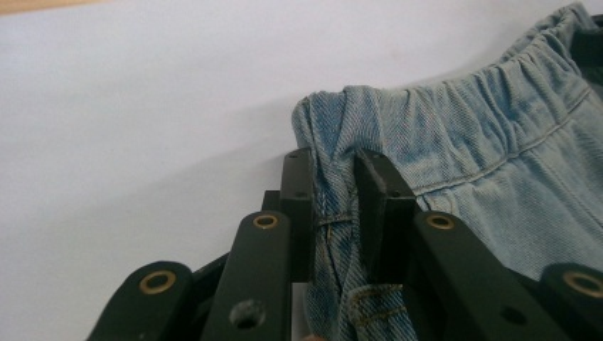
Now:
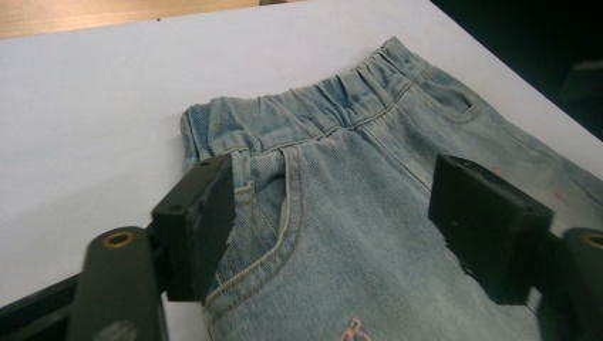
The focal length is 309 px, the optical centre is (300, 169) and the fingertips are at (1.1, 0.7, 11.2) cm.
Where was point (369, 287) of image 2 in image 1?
out of view
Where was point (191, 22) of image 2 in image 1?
out of view
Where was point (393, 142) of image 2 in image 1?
[572, 178]
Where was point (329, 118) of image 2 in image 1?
[493, 146]
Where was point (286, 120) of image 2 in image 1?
[435, 138]
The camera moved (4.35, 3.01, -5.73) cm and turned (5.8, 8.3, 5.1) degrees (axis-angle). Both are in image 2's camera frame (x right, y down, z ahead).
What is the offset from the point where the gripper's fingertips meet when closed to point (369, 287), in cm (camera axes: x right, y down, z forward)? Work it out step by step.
Match in image 1: out of view, so can't triangulate
Estimated depth: about 16.3 cm
Right of the camera = (x - centre x) * depth / focal length = (369 - 300) * 16.3 / 309 = 3.6 cm
Down from the camera = (y - centre y) * depth / focal length = (287 - 169) * 16.3 / 309 = 6.2 cm
From the fingertips = (right, down, depth) - fingertips = (3.6, 6.2, 16.3) - (1.1, 0.7, 11.2) = (2.5, 5.5, 5.1) cm
Between the fingers? no
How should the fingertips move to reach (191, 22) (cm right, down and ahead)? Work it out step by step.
Match in image 1: out of view, so can't triangulate
Estimated depth: about 25.7 cm
Right of the camera: about -9.1 cm
Down from the camera: about -12.4 cm
From the fingertips = (right, down, depth) - fingertips = (-9.1, -12.4, 25.7) - (1.1, 0.7, 11.2) = (-10.2, -13.1, 14.5) cm
Between the fingers? no
